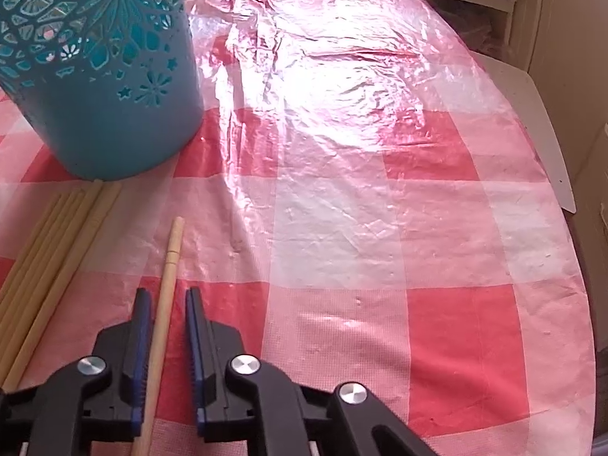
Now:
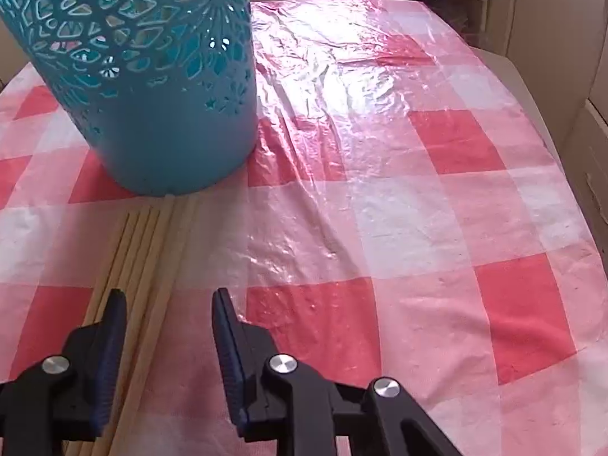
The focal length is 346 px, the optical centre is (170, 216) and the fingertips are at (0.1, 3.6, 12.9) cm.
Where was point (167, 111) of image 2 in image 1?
[81, 99]
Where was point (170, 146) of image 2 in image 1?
[90, 132]
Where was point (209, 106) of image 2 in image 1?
[123, 95]
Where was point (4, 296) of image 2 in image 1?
out of view
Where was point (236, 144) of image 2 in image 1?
[169, 134]
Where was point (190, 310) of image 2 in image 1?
[85, 291]
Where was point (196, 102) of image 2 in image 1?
[108, 91]
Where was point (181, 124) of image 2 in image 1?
[96, 112]
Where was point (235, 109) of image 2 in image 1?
[157, 98]
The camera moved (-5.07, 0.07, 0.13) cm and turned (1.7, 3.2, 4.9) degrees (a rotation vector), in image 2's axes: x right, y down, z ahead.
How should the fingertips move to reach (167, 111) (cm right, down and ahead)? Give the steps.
Same point in image 1: (81, 99)
Lens distortion: small
With the camera's turn undone = (81, 99) rotated by (-1.7, -3.2, -4.9) degrees = (52, 117)
Disparity in x = 52 − 167 = -115 px
Pixels from centre = 52 − 170 = -118 px
Depth = (focal length × move right − pixels from centre × move ahead) ÷ disparity = (346 × (-5.07) − (-118) × 0.13) ÷ (-115) = (-1754.22 − (-15.34)) ÷ (-115) = -1738.88 ÷ (-115) = 15.1 cm
Right of the camera ≈ -0.1 cm
Down from the camera ≈ -4.7 cm
Offset = (right, down, depth) − fingertips = (-0.1, -4.7, 15.1) − (0.1, 3.6, 12.9) = (-0.2, -8.3, 2.2) cm
Between the fingers? no
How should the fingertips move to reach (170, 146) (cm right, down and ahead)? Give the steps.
Same point in image 1: (90, 132)
Lens distortion: small
With the camera's turn undone = (90, 132) rotated by (-1.7, -3.2, -4.9) degrees = (63, 150)
Disparity in x = 63 − 170 = -107 px
Pixels from centre = 63 − 170 = -107 px
Depth = (focal length × move right − pixels from centre × move ahead) ÷ disparity = (346 × (-5.07) − (-107) × 0.13) ÷ (-107) = (-1754.22 − (-13.91)) ÷ (-107) = -1740.31 ÷ (-107) = 16.3 cm
Right of the camera = (x − centre x) × depth ÷ focal length = (170 − 170) × 16.3 ÷ 346 = 0.0 cm
Down from the camera = (y − centre y) × depth ÷ focal length = (146 − 216) × 16.3 ÷ 346 = -3.3 cm
Offset = (right, down, depth) − fingertips = (0.0, -3.3, 16.3) − (0.1, 3.6, 12.9) = (-0.1, -6.9, 3.4) cm
Between the fingers? no
